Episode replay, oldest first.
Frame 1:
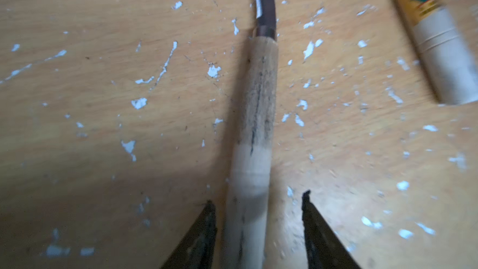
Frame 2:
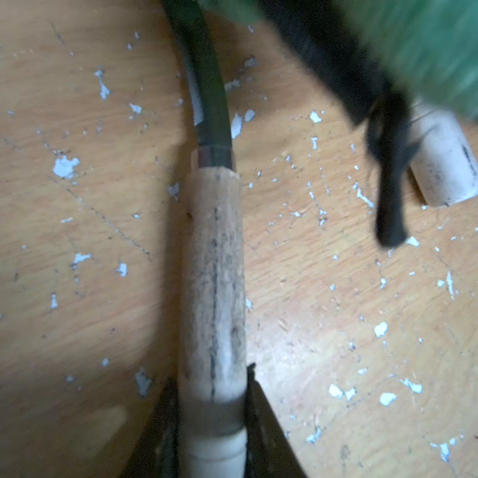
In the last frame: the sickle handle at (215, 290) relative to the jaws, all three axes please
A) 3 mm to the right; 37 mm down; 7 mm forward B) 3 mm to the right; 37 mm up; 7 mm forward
B
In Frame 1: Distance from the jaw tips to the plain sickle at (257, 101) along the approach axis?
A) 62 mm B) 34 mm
B
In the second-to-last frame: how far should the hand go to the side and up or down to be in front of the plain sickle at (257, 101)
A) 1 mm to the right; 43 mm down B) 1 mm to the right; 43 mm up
B
